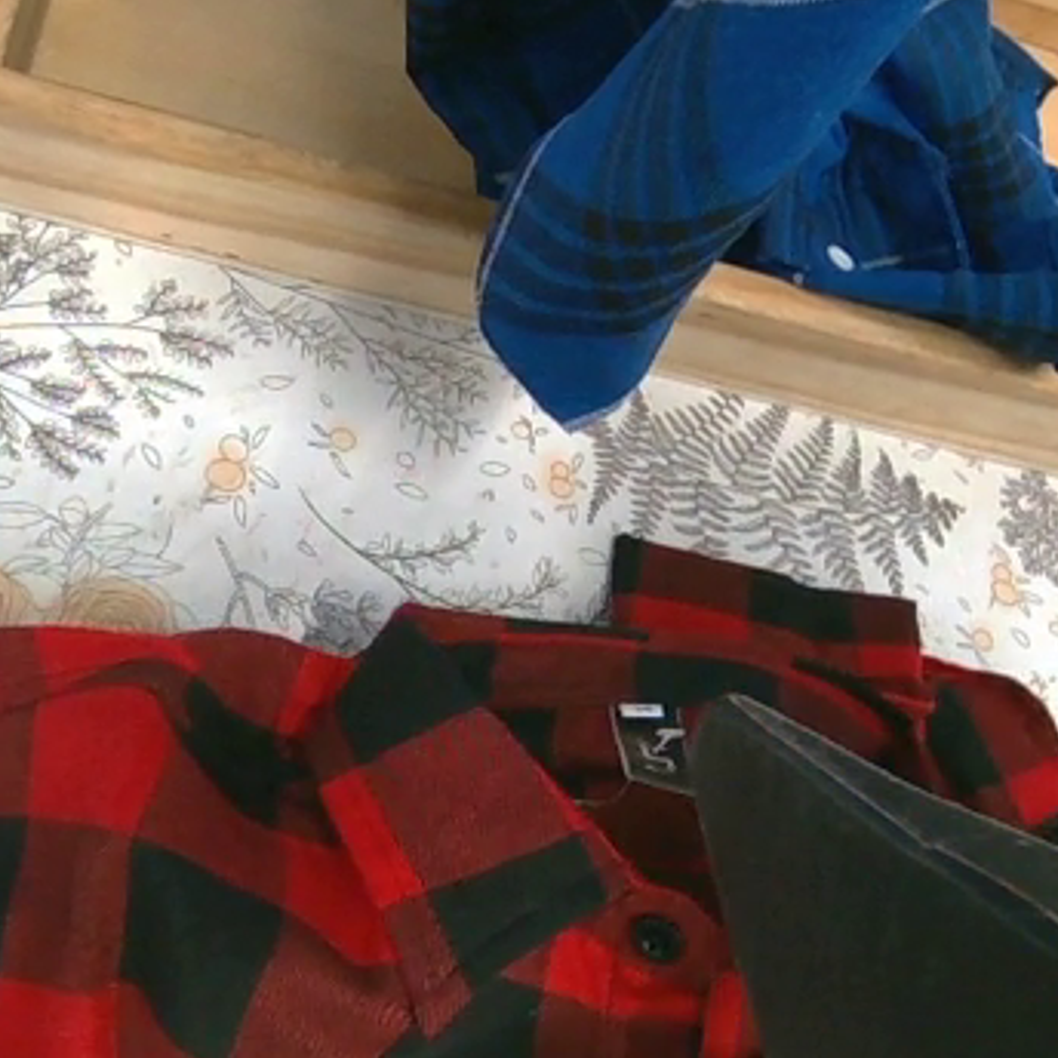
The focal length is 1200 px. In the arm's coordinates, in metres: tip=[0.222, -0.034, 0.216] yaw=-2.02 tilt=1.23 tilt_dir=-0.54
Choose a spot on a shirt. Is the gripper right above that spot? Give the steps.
Shirt: at (705, 38)
Spot straight below the gripper: (191, 853)
Offset right in the image: about 0.063 m
Offset up in the image: about 0.122 m
Image right, in the arm's axes = (cos(yaw), sin(yaw)) = (cos(-2.02), sin(-2.02)) = (-0.434, -0.901)
Image up, in the arm's axes = (-sin(yaw), cos(yaw)) = (0.901, -0.434)
Move = offset right * image right + offset up * image up = 0.063 * (-0.434, -0.901) + 0.122 * (0.901, -0.434) = (0.083, -0.110) m
New position = tip + move = (0.222, -0.034) + (0.083, -0.110) = (0.305, -0.144) m
Length of the move = sqrt(0.083^2 + (-0.110)^2) = 0.138 m
Lined up (within 0.02 m)? 0.138 >= 0.02, so no
